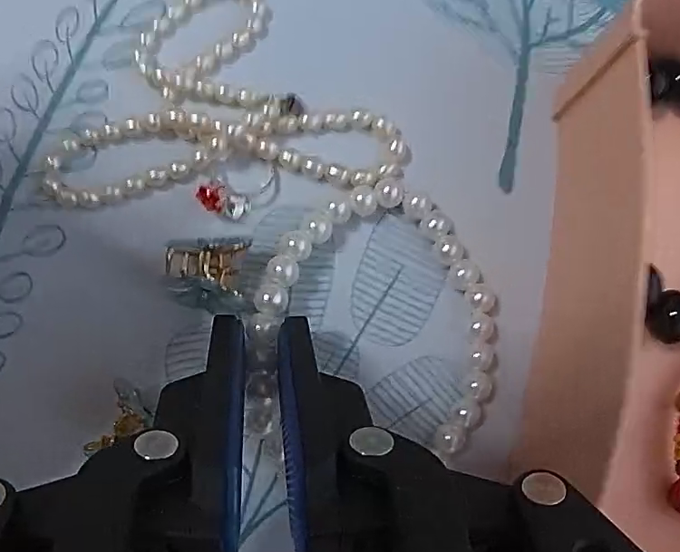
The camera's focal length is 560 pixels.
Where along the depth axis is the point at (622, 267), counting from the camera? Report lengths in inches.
Around 4.3 in.
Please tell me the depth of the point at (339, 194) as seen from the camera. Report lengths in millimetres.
Roughly 146 mm.
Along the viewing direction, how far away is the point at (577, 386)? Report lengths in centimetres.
It's 11.7 cm away.
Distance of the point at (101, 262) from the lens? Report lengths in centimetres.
13.6 cm or so.
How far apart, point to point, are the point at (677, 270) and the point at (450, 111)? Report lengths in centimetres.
I'd say 8.9 cm.
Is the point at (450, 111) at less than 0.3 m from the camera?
Yes
